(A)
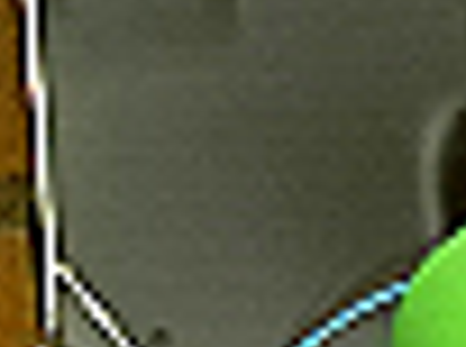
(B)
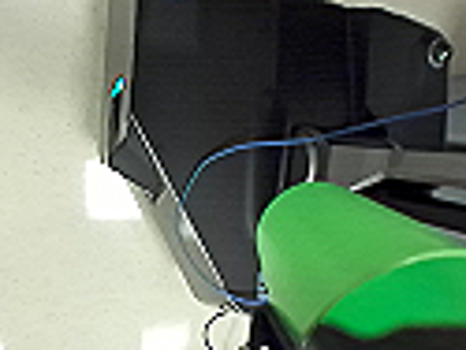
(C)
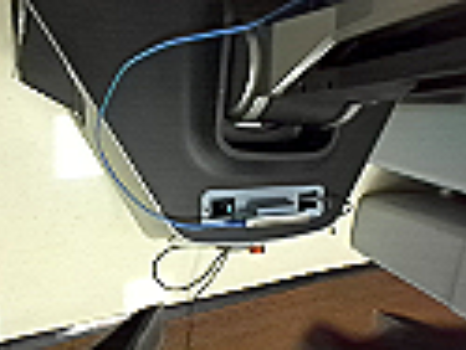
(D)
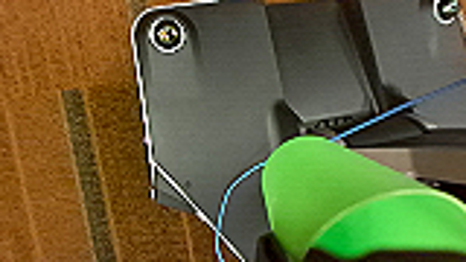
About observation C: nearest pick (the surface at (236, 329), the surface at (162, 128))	surface at (162, 128)
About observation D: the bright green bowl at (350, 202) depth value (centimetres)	10.8
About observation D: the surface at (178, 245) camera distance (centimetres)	69.6
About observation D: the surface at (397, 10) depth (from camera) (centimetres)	51.2
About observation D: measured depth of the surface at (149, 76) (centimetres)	41.1
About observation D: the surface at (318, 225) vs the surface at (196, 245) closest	surface at (318, 225)
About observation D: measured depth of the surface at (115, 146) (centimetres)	66.0
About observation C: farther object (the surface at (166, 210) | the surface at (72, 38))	surface at (166, 210)
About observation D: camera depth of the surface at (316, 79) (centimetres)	49.2
